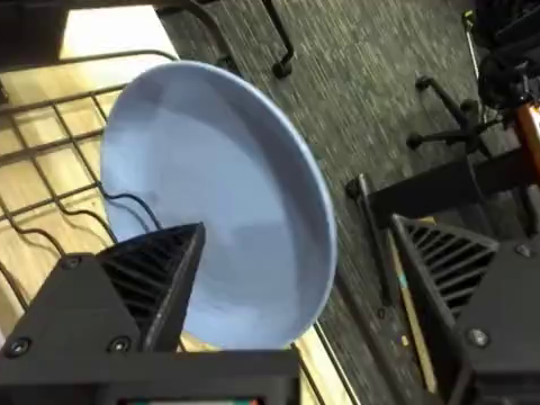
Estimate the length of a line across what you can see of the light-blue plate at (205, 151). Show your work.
Real size ≈ 16.0 cm
Edge pixels: (151, 70), (300, 333)
Apparent size = √((300 - 151)² + (333 - 70)²) = 302 px
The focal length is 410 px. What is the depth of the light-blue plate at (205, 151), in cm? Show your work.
Distance from the camera = focal length × real size / apparent size = 410 × 16.0 / 302 = 21.7 cm
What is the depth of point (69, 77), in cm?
30.8
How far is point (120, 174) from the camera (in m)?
0.24
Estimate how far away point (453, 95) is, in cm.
249.8
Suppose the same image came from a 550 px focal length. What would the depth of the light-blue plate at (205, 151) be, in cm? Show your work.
Distance from the camera = focal length × real size / apparent size = 550 × 16.0 / 302 = 29.1 cm
